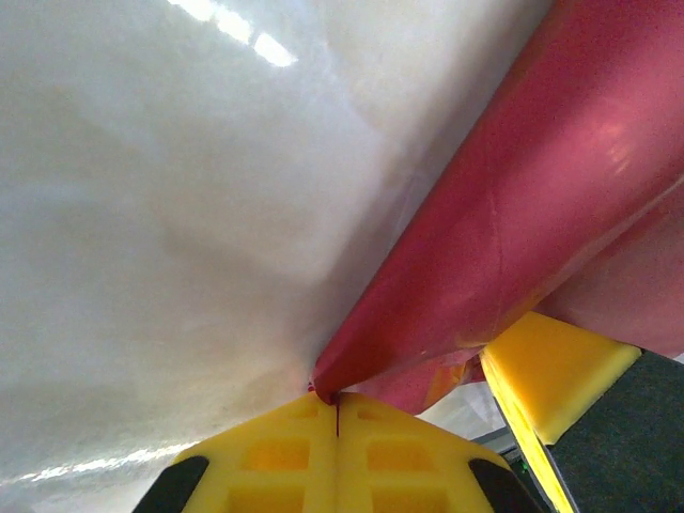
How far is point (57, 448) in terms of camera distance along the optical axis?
67 mm

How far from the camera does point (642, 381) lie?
0.104m

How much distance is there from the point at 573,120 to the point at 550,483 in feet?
0.304

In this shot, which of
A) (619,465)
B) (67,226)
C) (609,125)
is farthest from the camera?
(619,465)

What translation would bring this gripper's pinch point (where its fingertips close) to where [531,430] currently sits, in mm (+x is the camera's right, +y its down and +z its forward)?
(50, 10, 14)

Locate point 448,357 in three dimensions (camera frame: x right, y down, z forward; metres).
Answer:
(0.030, 0.026, 0.111)

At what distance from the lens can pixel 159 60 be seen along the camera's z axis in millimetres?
42

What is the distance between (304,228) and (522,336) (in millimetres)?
83

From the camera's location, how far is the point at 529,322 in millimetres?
121

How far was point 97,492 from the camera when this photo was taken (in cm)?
8.0

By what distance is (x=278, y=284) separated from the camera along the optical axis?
7.3 centimetres

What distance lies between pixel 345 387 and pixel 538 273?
0.047m

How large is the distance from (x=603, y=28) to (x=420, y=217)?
0.040 metres

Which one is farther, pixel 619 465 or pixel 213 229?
pixel 619 465

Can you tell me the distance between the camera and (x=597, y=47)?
2.46 inches

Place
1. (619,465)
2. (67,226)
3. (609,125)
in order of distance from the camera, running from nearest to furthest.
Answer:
(67,226)
(609,125)
(619,465)

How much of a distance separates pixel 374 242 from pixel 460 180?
19 millimetres

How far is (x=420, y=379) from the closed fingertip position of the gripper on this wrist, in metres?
0.034

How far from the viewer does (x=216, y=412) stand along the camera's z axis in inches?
3.40

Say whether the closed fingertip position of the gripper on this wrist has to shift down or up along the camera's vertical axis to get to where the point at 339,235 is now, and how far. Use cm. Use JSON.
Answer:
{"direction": "up", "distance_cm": 3.9}

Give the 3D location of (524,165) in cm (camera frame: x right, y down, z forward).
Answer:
(3.2, -1.6, 7.0)

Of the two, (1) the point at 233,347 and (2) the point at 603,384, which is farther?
(2) the point at 603,384

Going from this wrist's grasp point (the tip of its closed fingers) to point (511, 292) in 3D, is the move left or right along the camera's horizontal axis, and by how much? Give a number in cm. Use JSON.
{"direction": "right", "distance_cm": 3.5}

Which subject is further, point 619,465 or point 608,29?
point 619,465

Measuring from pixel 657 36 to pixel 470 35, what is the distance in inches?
1.08

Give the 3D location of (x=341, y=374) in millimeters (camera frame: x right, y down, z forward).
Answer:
(1, 24, 90)

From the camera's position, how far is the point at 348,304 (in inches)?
3.51
